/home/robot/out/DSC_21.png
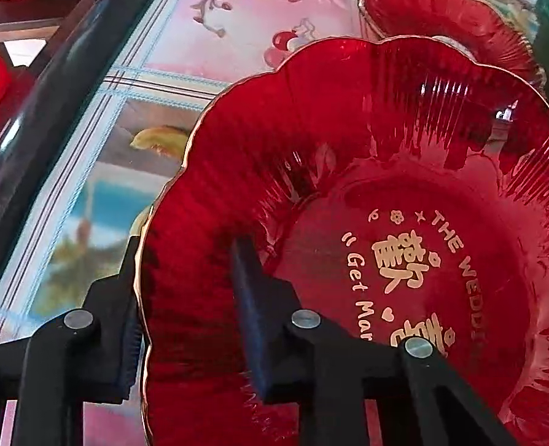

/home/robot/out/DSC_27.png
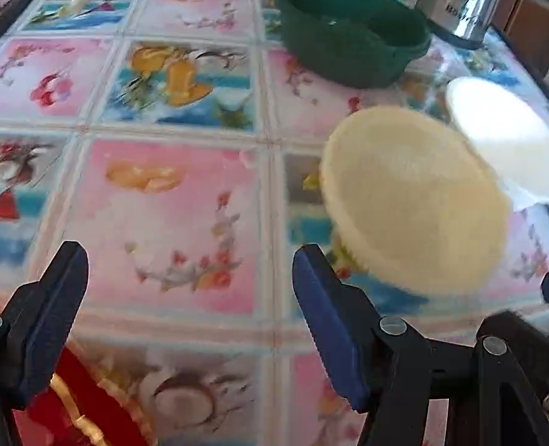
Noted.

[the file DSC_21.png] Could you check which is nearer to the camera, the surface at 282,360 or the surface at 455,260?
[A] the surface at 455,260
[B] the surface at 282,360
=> [B]
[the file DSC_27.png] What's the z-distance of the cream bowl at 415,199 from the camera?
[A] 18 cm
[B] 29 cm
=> [B]
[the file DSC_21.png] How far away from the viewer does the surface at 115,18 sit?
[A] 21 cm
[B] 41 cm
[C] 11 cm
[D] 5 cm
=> [A]
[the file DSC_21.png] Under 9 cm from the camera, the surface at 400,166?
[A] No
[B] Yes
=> [A]
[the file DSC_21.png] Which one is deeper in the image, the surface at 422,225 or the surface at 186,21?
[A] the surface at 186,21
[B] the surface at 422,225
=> [A]
